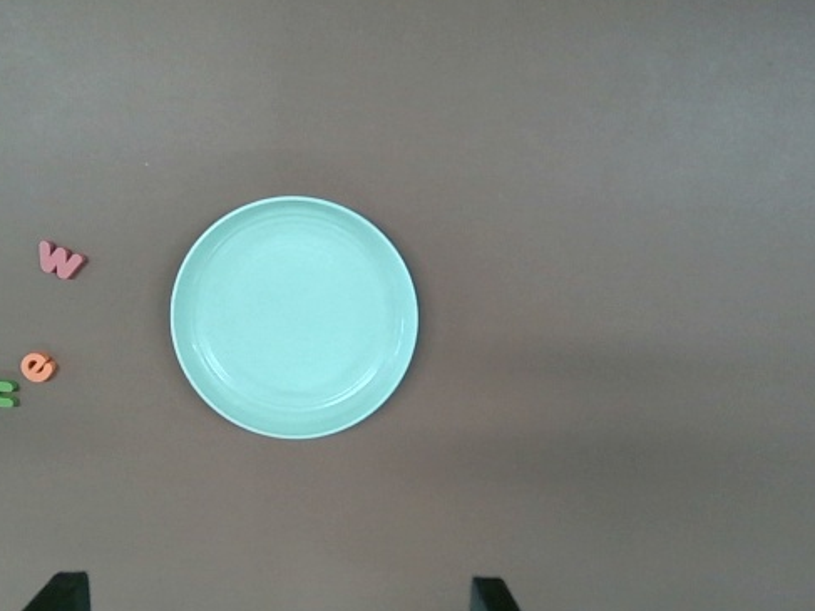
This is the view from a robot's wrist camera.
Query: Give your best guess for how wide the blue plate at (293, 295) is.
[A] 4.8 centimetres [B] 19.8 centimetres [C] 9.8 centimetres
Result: B
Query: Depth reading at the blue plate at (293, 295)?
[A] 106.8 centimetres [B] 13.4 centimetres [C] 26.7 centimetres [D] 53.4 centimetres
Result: D
